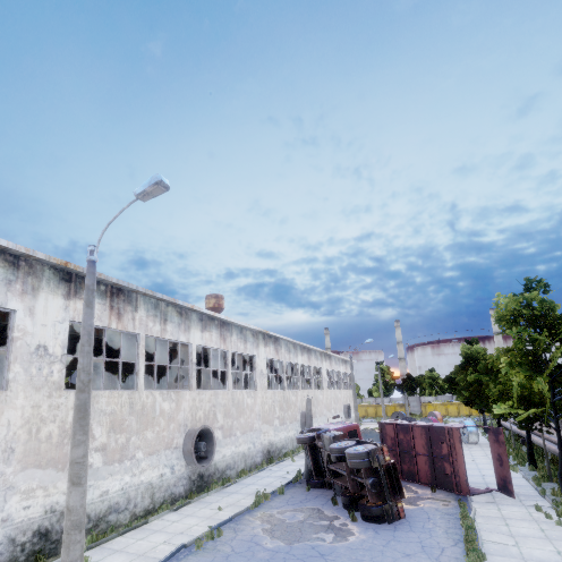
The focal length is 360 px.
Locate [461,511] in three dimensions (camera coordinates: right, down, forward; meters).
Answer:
(7.24, 9.40, 14.50)

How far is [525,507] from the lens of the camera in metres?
15.4

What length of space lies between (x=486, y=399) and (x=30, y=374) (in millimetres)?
25001

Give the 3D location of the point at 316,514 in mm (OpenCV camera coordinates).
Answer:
(1473, 9916, 14567)

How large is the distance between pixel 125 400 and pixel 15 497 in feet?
17.0

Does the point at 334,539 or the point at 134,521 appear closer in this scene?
the point at 334,539

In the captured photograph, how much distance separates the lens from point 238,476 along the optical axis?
863 inches

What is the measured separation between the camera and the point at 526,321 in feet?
59.3

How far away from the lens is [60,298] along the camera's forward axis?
12868 millimetres

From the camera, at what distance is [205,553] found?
1090cm

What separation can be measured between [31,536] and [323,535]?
9.74 m

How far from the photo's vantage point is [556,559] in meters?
10.6

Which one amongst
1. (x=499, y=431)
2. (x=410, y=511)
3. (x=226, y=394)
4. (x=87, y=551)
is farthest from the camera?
(x=226, y=394)

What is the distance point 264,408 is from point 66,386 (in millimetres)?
24428

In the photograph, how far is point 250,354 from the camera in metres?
26.6

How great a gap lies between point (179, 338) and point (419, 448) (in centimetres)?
1423

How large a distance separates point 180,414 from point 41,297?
918cm

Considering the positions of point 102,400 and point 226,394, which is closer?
point 102,400

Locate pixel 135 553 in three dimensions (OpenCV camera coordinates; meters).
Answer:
(-4.84, 9.10, 10.88)

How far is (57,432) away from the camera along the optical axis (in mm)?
11637

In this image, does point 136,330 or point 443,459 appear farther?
point 443,459

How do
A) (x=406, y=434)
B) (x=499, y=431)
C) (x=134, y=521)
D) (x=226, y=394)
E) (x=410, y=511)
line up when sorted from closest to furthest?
(x=134, y=521) < (x=410, y=511) < (x=499, y=431) < (x=406, y=434) < (x=226, y=394)

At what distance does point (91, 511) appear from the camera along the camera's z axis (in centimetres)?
1218
